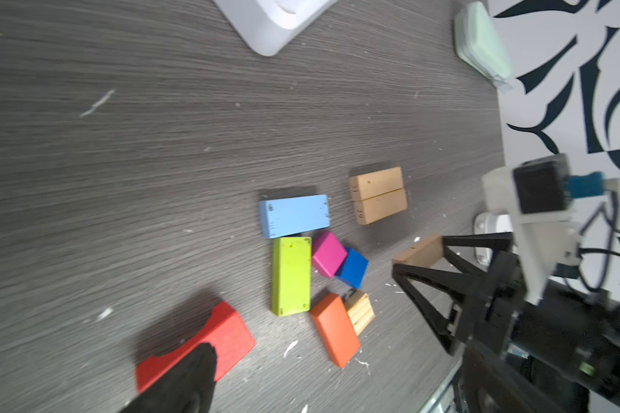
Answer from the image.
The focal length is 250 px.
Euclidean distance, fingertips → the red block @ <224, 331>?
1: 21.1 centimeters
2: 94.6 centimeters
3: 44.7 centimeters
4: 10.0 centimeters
4: 10.0 centimeters

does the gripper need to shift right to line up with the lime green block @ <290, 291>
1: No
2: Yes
1: No

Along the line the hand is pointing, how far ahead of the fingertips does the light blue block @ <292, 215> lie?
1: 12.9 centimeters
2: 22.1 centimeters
1: 12.9 centimeters

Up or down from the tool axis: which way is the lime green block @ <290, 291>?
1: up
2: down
2: down

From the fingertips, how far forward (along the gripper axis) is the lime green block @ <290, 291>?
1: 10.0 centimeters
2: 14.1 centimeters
1: 10.0 centimeters

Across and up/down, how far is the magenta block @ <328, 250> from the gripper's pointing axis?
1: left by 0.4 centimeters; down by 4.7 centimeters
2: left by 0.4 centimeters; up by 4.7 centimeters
1: left by 0.4 centimeters; down by 4.7 centimeters

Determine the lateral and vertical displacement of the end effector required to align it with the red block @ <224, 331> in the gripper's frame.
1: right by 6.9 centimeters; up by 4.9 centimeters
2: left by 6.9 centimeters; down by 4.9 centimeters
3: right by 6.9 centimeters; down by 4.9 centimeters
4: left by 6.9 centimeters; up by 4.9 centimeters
2: left by 6.9 centimeters; down by 4.9 centimeters

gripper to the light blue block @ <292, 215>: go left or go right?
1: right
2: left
2: left

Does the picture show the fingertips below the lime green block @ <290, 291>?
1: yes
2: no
1: yes

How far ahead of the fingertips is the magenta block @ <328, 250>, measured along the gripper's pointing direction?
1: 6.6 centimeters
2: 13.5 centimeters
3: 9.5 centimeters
2: 13.5 centimeters

